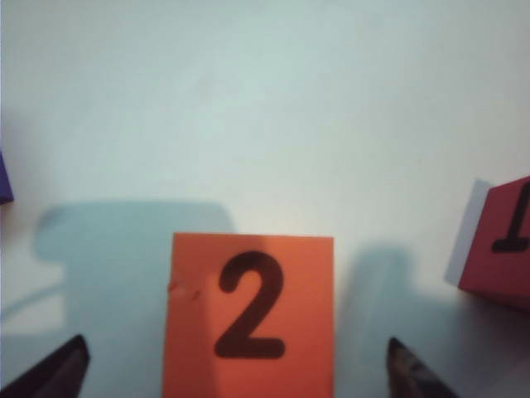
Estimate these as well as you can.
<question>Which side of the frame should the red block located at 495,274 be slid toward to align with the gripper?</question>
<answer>left</answer>
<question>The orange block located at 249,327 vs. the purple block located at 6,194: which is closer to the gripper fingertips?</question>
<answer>the orange block</answer>
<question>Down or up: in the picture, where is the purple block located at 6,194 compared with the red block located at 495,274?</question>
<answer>up</answer>
